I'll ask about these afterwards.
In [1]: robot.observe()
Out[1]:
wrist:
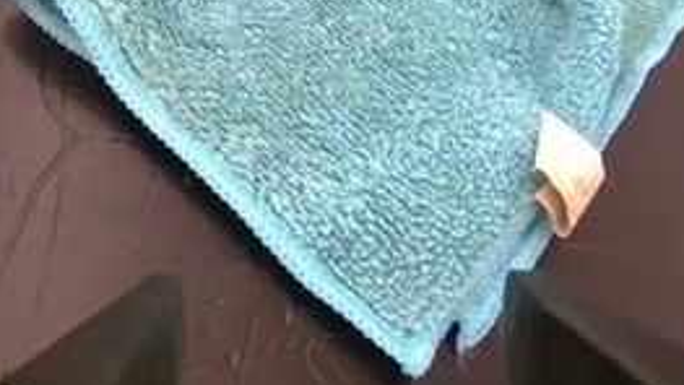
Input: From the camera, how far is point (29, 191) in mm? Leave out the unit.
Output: 177
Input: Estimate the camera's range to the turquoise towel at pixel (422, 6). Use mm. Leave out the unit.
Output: 214
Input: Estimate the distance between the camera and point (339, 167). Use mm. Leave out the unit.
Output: 189
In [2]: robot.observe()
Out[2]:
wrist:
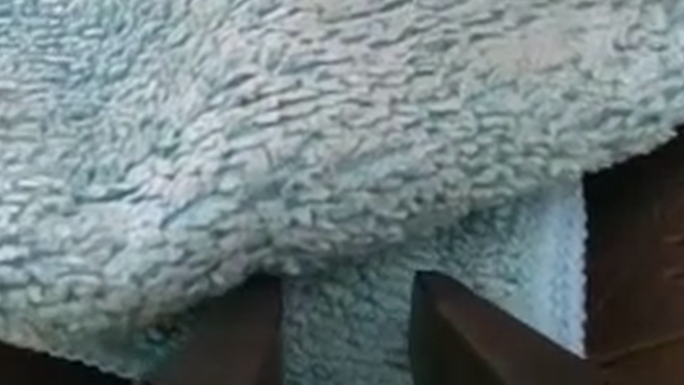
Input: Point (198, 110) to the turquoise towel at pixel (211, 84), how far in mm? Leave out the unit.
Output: 4
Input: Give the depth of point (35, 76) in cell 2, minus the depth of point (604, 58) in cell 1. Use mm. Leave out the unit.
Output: -100
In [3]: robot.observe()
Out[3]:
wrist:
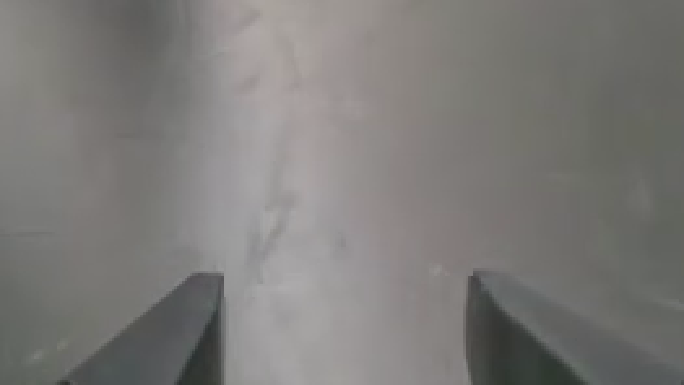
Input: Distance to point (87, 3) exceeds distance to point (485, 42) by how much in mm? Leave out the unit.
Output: 31
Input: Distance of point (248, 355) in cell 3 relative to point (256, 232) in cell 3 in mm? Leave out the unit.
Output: 26
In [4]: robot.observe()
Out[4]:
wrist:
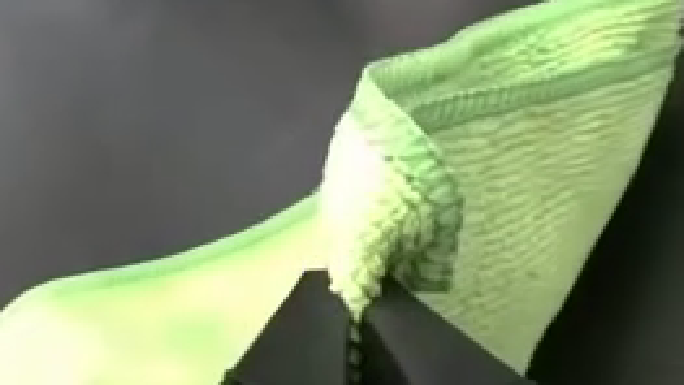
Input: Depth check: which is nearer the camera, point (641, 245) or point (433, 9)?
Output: point (641, 245)
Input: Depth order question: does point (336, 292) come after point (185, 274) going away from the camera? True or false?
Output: false
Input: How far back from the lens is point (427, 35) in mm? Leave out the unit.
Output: 306
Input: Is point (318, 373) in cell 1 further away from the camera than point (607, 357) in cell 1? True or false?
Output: true
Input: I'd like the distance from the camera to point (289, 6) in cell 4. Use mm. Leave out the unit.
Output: 346
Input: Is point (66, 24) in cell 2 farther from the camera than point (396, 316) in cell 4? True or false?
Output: true
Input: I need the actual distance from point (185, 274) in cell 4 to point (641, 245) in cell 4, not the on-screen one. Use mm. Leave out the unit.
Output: 132
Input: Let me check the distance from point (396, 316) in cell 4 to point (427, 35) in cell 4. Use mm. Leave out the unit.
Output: 227
